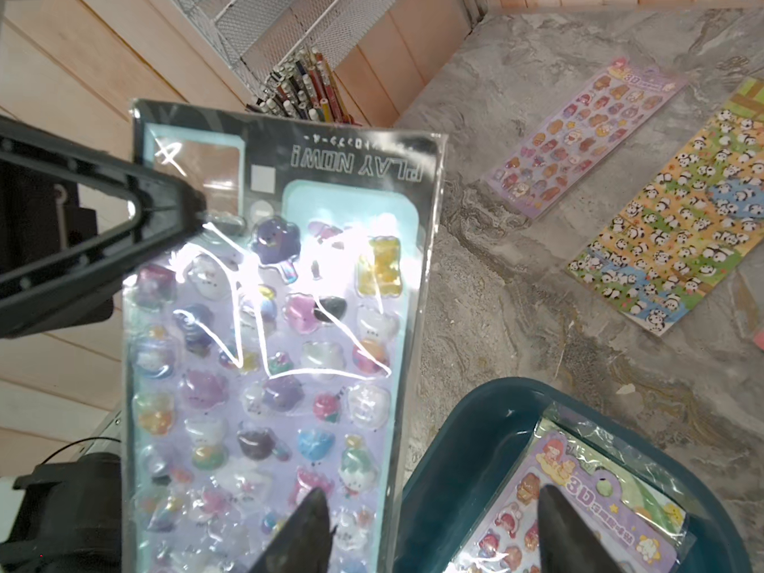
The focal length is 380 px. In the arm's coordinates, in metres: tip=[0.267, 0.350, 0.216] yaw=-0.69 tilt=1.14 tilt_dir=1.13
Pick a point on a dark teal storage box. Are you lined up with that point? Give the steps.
Dark teal storage box: at (479, 422)
Spot straight below the gripper: (588, 553)
Error right in the image ~ -0.049 m
Error up in the image ~ 0.071 m
Image right, in the arm's axes = (cos(yaw), sin(yaw)) = (cos(-0.69), sin(-0.69)) = (0.771, -0.637)
Image up, in the arm's axes = (-sin(yaw), cos(yaw)) = (0.637, 0.771)
Move = error right * image right + error up * image up = -0.049 * (0.771, -0.637) + 0.071 * (0.637, 0.771) = (0.007, 0.086) m
Goal = tip + move = (0.267, 0.350) + (0.007, 0.086) = (0.274, 0.436) m
Distance to move = sqrt(0.007**2 + 0.086**2) = 0.086 m
Lined up (within 0.02 m)? 0.086 >= 0.02, so no
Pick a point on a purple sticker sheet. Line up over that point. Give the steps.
Purple sticker sheet: at (278, 369)
Spot straight below the gripper: (588, 553)
Error right in the image ~ -0.046 m
Error up in the image ~ 0.036 m
Image right, in the arm's axes = (cos(yaw), sin(yaw)) = (cos(-0.69), sin(-0.69)) = (0.771, -0.637)
Image up, in the arm's axes = (-sin(yaw), cos(yaw)) = (0.637, 0.771)
Move = error right * image right + error up * image up = -0.046 * (0.771, -0.637) + 0.036 * (0.637, 0.771) = (-0.013, 0.057) m
Goal = tip + move = (0.267, 0.350) + (-0.013, 0.057) = (0.254, 0.407) m
Distance to move = sqrt((-0.013)**2 + 0.057**2) = 0.058 m
Lined up before the move (within 0.02 m)? 0.058 >= 0.02, so no
